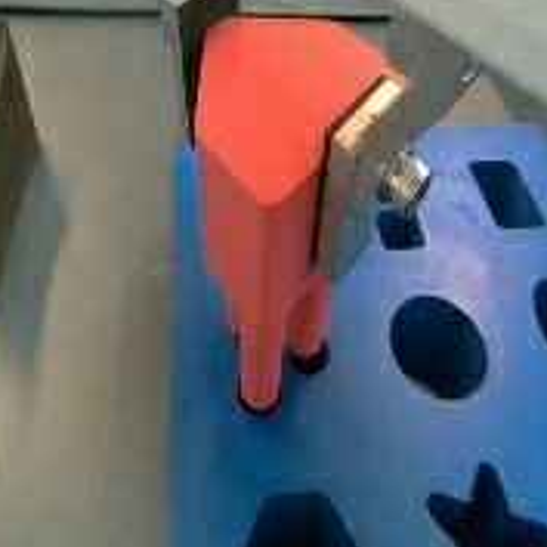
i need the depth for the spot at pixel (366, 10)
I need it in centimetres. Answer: ~47.0 cm
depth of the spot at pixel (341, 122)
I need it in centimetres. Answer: ~12.4 cm
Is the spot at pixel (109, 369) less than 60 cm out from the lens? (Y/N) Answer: Y
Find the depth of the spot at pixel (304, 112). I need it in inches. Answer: ~4.9 in
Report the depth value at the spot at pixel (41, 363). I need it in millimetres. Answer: ~258 mm
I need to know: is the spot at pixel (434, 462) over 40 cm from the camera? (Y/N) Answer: N
